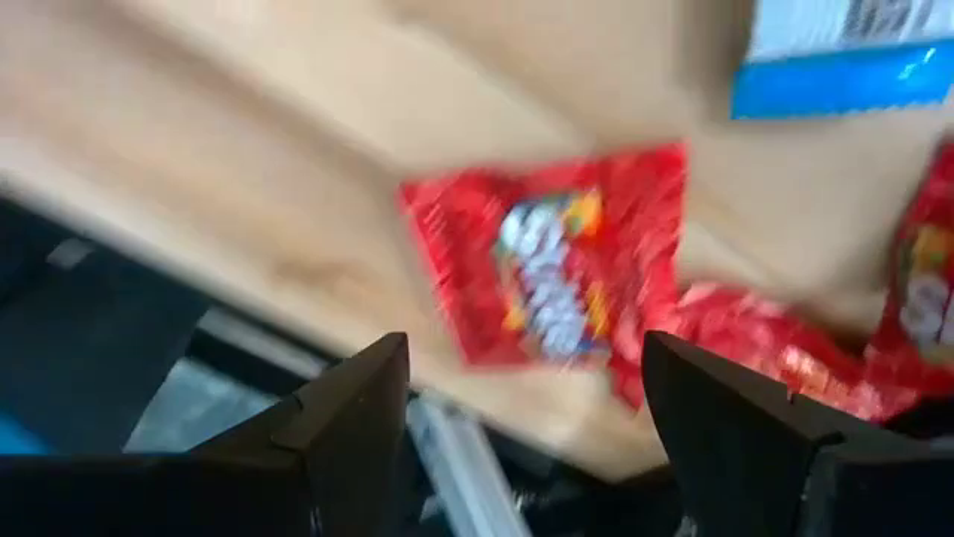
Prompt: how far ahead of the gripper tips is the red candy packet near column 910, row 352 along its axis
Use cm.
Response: 1.1 cm

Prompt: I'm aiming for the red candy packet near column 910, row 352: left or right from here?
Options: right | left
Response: right

